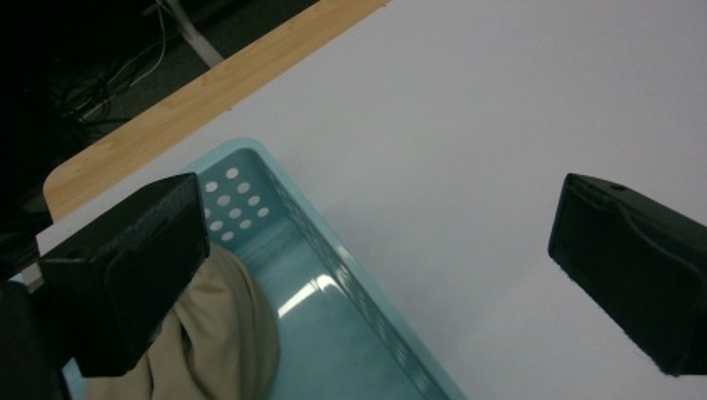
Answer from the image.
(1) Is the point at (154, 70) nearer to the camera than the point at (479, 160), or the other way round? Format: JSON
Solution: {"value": "point at (479, 160)"}
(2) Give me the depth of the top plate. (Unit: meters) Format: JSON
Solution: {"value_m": null}
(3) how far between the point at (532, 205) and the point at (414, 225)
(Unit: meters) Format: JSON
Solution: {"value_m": 0.085}
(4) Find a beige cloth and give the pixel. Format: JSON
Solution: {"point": [224, 350]}
